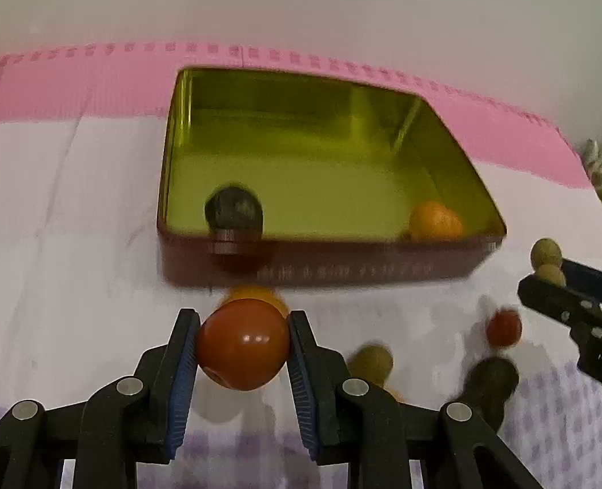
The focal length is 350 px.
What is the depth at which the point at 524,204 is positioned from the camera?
0.34 meters

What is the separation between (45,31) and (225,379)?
447 mm

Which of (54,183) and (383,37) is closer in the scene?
(54,183)

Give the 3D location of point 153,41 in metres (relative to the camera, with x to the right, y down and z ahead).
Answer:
(-0.167, -0.242, 0.339)

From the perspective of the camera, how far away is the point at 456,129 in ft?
1.27

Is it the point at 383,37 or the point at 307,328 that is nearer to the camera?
the point at 307,328

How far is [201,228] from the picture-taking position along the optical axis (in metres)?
0.22

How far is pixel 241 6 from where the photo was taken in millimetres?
330

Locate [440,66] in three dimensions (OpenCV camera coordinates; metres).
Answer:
(0.209, -0.245, 0.427)

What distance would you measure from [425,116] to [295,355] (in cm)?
28.6

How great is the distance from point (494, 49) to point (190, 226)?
49.9 cm

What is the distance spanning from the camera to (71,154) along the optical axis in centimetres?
22.5

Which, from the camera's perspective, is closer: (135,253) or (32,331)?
(32,331)

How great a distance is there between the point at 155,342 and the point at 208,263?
0.170 ft

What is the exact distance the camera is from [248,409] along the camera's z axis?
0.16 metres

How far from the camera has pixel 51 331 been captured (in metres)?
0.15

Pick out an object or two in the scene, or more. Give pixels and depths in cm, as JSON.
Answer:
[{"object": "tomato", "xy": [242, 344], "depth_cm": 9.9}]

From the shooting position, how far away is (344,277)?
20.8 centimetres
